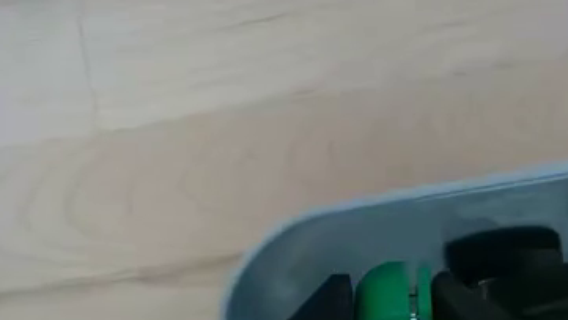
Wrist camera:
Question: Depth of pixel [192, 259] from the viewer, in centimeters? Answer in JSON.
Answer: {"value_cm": 17.0}

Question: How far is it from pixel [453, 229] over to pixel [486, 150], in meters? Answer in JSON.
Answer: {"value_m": 0.031}

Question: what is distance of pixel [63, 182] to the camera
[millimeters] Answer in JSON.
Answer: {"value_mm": 175}

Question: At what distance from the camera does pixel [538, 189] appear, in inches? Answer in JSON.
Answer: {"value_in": 5.8}

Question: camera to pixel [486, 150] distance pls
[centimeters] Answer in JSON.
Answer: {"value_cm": 16.2}

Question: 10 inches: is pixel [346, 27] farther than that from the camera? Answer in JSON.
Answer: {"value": false}

